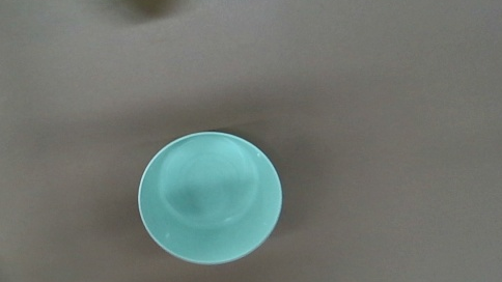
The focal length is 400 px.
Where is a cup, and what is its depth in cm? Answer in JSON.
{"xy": [210, 187], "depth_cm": 38.0}
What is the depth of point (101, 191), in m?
0.379
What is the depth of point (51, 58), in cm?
33.8
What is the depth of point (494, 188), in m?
0.386
